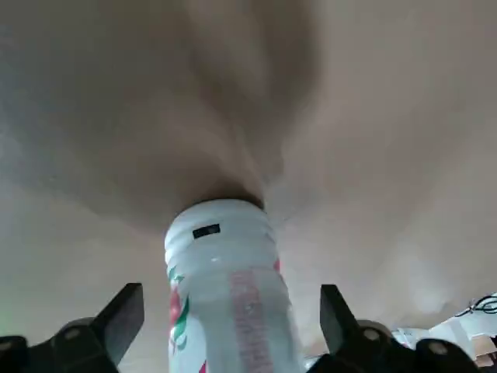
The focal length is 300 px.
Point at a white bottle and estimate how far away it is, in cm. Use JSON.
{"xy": [231, 322], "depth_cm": 12.6}
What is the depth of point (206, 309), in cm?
13.1
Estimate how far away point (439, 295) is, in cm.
51.3
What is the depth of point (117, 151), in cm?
12.5
